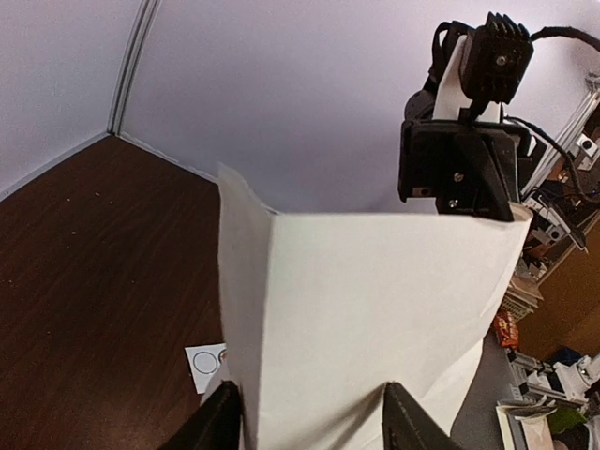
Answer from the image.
The depth of pixel (232,90) is sixty-five centimetres.
Relative to the camera, pixel (501,82) sits at a depth of fifteen centimetres.
The nearer to the camera, of pixel (502,24) and pixel (359,368), is pixel (359,368).
The distance from the camera to pixel (470,236) is nine centimetres.
The distance from the camera to pixel (307,104) is sixty-five centimetres.
